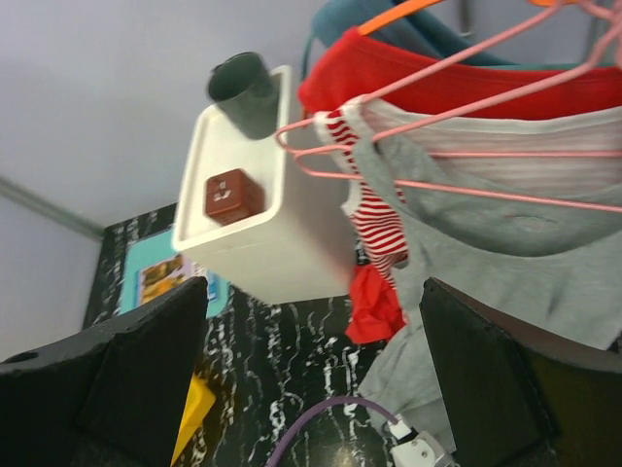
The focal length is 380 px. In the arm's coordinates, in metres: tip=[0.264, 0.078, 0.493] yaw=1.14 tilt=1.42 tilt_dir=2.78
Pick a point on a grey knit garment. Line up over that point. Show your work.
Grey knit garment: at (540, 263)
Where the gripper would land: (461, 410)
Error right in the picture ≈ 0.109 m
Error up in the picture ≈ 0.078 m
Picture right, in the arm's axes = (cos(yaw), sin(yaw)) = (cos(1.14), sin(1.14)) = (0.418, 0.909)
Picture up, in the arm's axes = (-sin(yaw), cos(yaw)) = (-0.909, 0.418)
Move = error right * picture right + error up * picture up = 0.109 * (0.418, 0.909) + 0.078 * (-0.909, 0.418) = (-0.025, 0.132) m
Goal = tip + move = (0.264, 0.078) + (-0.025, 0.132) = (0.239, 0.210) m
Length of the move = sqrt((-0.025)^2 + 0.132^2) = 0.134 m
Lined up already (within 0.02 m)? 0.134 >= 0.02, so no
